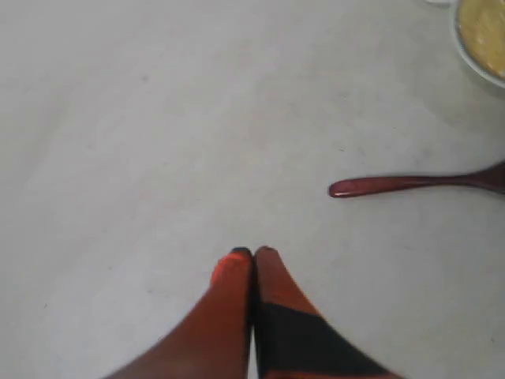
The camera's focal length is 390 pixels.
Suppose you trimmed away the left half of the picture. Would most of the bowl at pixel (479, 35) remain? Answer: yes
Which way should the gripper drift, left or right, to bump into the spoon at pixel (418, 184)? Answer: right
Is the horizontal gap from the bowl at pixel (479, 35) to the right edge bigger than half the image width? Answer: no
